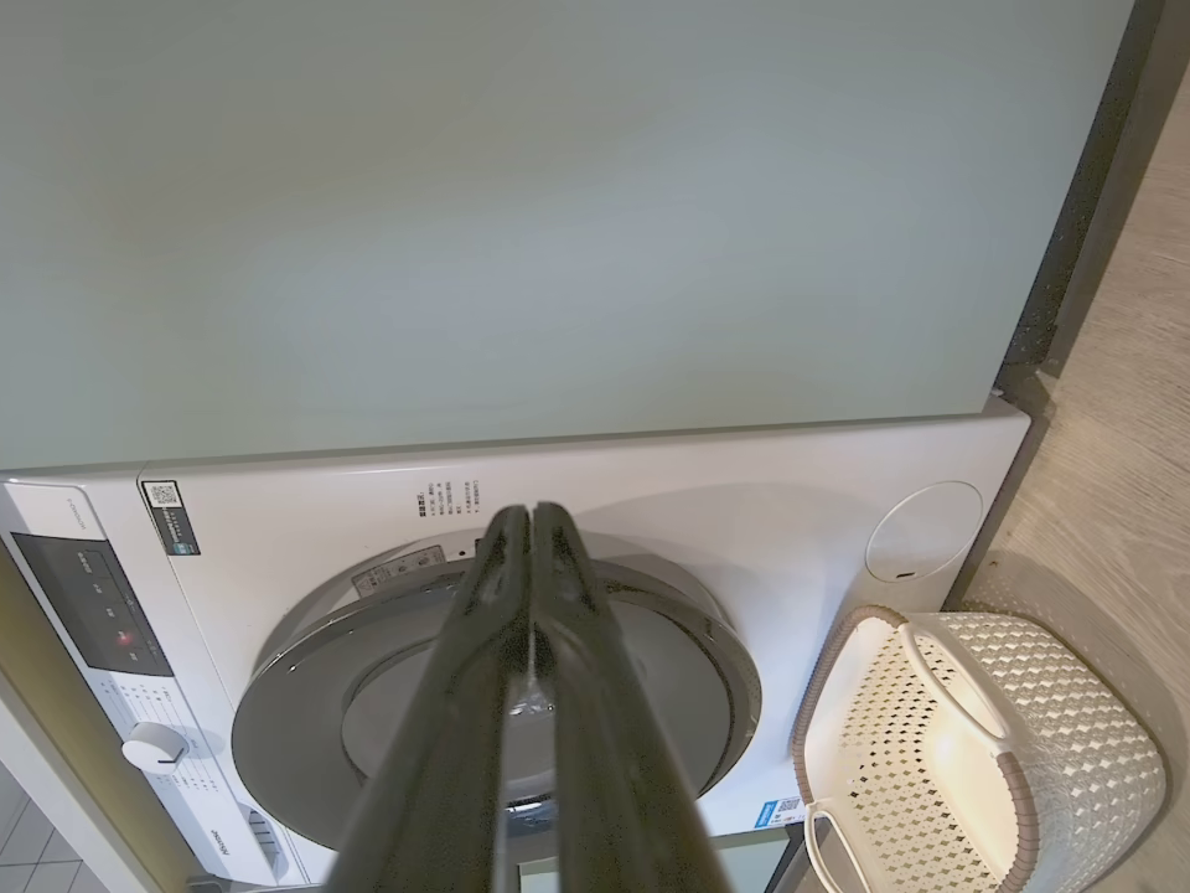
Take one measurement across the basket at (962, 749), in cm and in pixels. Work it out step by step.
Physical span ~ 31.0 cm
Edges: (792, 749), (1155, 749)
Span in the image = 1155 - 792 = 363 px
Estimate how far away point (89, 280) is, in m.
0.337
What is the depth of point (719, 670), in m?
0.503
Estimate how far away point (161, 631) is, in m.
0.483
